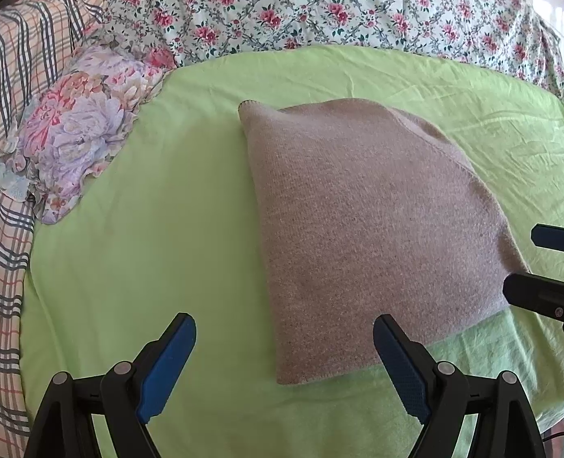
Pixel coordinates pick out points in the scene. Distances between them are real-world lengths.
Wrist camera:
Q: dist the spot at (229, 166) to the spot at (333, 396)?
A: 10.4 inches
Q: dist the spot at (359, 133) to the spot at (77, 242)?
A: 14.4 inches
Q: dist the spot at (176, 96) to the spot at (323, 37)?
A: 13.1 inches
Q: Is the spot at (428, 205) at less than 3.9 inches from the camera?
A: nope
